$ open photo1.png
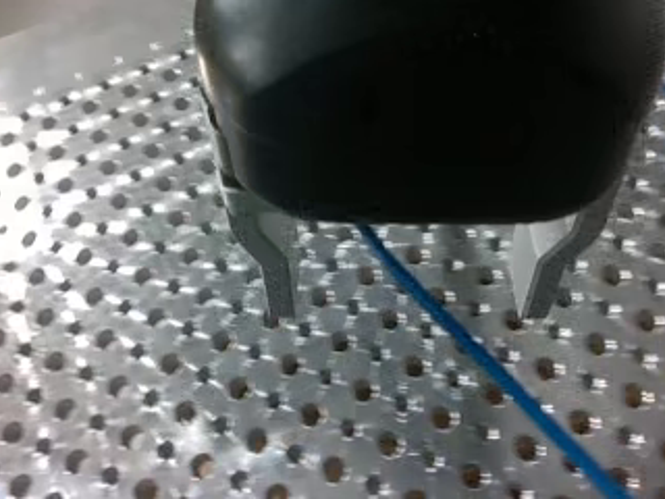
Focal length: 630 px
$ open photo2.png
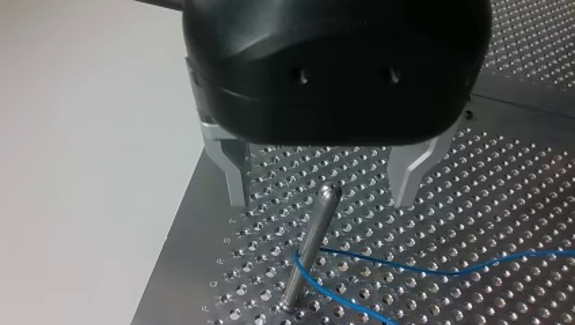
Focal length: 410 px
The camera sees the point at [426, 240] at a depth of 38.6 cm.
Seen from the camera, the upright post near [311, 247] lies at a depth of 24.7 cm.
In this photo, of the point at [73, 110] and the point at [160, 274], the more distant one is the point at [73, 110].
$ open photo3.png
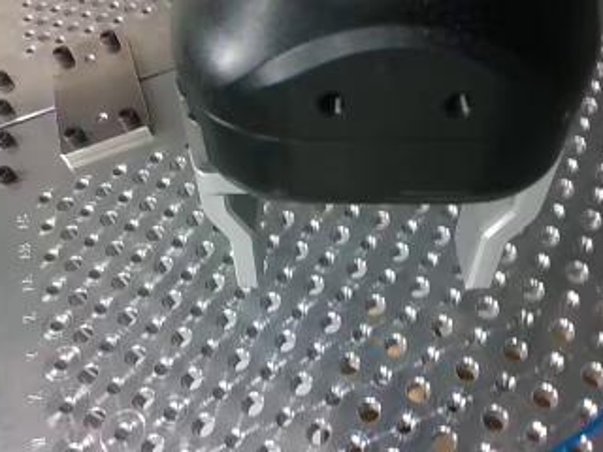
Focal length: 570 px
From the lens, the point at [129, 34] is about 38.2 cm away.
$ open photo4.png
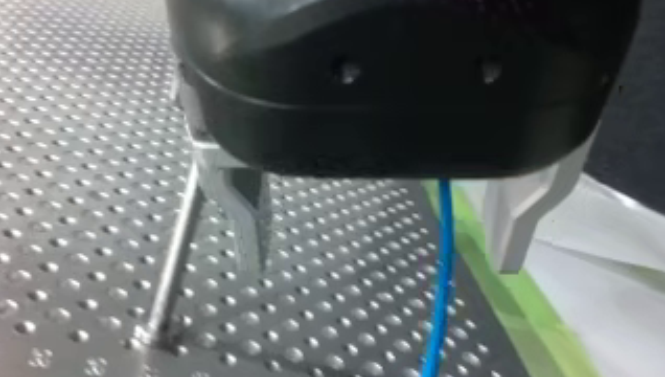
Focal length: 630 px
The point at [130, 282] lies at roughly 29.0 cm from the camera.
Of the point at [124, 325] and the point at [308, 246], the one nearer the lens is the point at [124, 325].
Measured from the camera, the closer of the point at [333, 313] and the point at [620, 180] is the point at [333, 313].
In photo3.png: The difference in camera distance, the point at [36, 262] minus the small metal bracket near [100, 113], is -4.9 cm.
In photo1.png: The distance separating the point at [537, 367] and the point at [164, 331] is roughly 13.6 cm.
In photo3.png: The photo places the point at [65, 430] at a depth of 22.6 cm.
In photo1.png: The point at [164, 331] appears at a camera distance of 24.1 cm.
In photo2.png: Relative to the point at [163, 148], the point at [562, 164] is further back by 7.0 cm.
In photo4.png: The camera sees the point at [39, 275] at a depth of 27.4 cm.
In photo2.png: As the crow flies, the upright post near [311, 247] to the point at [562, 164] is 38.2 cm.
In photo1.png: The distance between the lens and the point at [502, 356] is 21.6 cm.
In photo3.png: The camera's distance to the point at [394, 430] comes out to 20.4 cm.
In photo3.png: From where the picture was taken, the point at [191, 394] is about 22.6 cm away.
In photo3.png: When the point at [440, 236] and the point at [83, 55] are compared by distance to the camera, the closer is the point at [440, 236].
